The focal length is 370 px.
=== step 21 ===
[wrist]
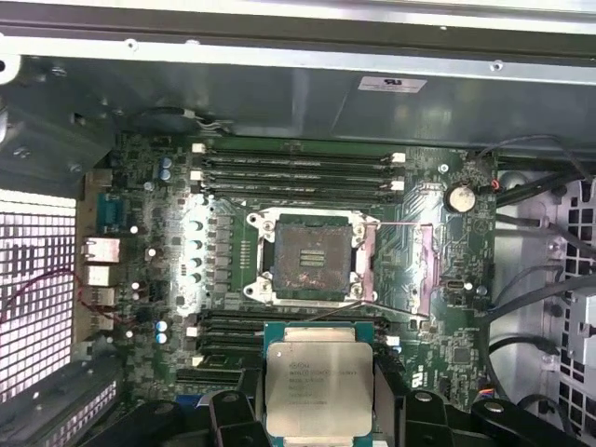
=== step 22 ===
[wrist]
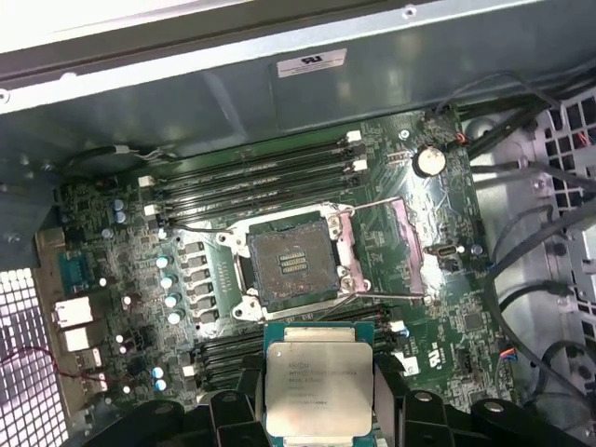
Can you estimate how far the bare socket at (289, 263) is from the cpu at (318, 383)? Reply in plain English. The direct distance between the cpu at (318, 383) and the bare socket at (289, 263) works out to 13 centimetres.
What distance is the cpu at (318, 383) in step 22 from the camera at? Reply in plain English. Seen from the camera, the cpu at (318, 383) in step 22 lies at a depth of 14 centimetres.
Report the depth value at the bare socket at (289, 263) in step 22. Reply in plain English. The photo places the bare socket at (289, 263) in step 22 at a depth of 27 centimetres.
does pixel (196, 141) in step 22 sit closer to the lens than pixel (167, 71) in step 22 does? no
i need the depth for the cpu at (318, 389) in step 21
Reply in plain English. Looking through the camera, the cpu at (318, 389) in step 21 is about 14 centimetres away.
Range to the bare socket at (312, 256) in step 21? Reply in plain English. The distance between the lens and the bare socket at (312, 256) in step 21 is 29 centimetres.
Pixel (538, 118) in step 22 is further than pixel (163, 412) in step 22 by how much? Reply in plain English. Along the viewing axis, pixel (538, 118) in step 22 lies beyond pixel (163, 412) in step 22 by 18 centimetres.
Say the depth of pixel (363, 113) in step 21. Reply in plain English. Relative to the camera, pixel (363, 113) in step 21 sits at a depth of 23 centimetres.
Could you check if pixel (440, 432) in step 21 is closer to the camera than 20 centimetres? yes
